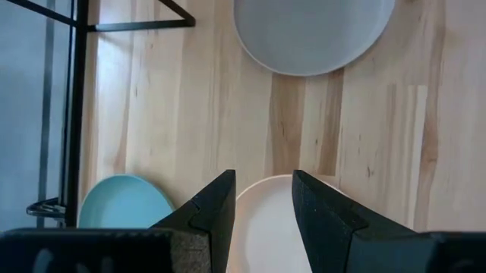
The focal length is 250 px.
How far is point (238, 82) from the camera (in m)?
0.336
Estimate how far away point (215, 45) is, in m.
0.345
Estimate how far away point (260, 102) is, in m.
0.327
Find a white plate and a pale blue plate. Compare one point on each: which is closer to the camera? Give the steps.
White plate: pixel (304, 36), depth ≈ 30.9 cm
Pale blue plate: pixel (125, 204), depth ≈ 38.9 cm
Comparison: 30.9 < 38.9
Answer: white plate
